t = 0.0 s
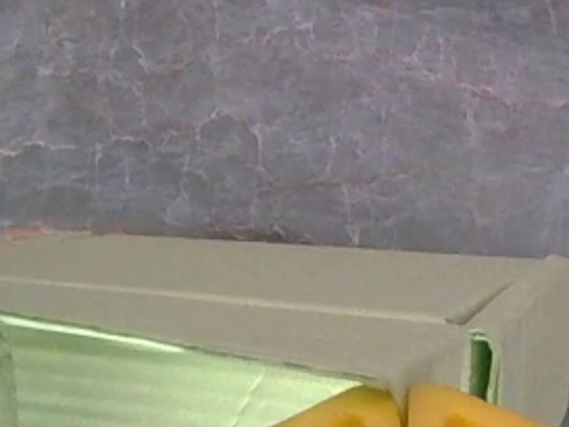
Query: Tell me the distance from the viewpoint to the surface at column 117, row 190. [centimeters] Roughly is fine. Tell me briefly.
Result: Close to 28 cm.
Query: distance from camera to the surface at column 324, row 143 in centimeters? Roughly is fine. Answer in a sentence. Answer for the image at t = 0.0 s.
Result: Its depth is about 25 cm.
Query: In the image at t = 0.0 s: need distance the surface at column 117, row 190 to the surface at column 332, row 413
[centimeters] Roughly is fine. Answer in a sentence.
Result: The distance is about 21 cm.
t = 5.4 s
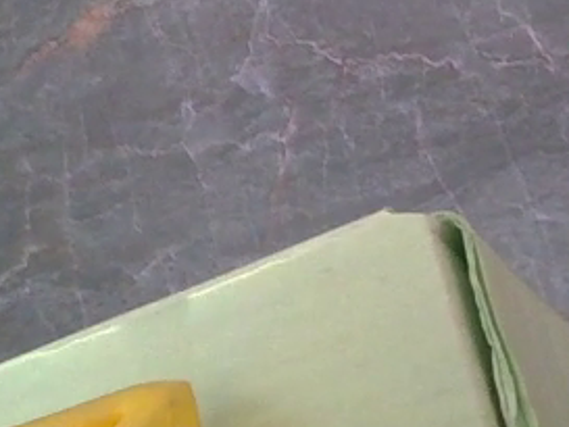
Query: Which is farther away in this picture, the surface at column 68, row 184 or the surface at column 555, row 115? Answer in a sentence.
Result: The surface at column 68, row 184 is deeper.
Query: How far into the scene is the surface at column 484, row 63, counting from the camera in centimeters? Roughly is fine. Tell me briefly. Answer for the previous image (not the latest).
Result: Roughly 24 cm from the viewpoint.
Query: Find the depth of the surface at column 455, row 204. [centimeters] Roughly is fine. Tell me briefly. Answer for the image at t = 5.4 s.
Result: Around 20 cm.
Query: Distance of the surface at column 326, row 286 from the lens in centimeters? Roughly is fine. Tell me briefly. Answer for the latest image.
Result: 10 cm.
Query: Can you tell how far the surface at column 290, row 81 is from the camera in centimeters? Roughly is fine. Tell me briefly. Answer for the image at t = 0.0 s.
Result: Approximately 26 cm.
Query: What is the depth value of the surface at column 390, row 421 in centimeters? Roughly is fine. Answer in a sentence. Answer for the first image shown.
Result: Its depth is about 8 cm.
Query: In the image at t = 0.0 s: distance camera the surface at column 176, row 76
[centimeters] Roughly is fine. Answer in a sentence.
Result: I'd say 28 cm.
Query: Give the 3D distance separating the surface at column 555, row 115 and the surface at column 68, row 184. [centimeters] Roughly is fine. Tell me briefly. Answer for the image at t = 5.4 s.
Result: Best guess: 15 cm.
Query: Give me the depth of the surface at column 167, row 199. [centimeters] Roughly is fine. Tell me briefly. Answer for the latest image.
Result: Depth: 24 cm.
